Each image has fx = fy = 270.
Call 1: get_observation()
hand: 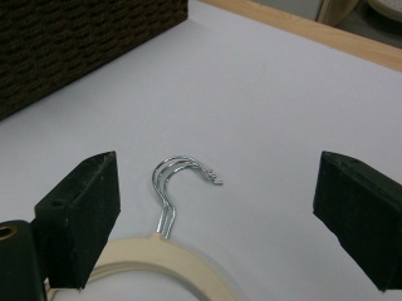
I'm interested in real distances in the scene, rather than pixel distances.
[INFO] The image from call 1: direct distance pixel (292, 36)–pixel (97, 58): 0.279m.
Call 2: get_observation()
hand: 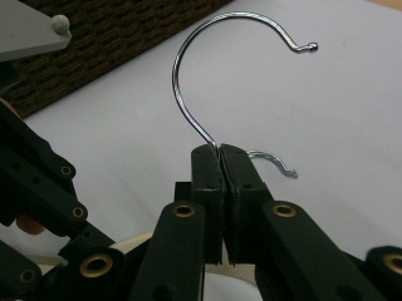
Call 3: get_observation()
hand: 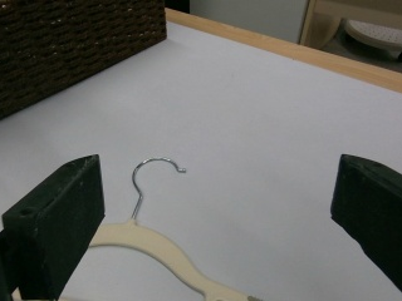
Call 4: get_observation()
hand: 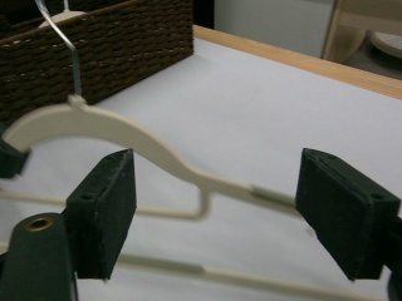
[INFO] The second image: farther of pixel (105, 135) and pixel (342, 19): Pixel (342, 19).
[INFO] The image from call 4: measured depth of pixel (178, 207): 0.271m.
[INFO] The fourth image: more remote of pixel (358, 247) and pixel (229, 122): Pixel (229, 122).
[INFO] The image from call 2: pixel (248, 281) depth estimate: 0.181m.
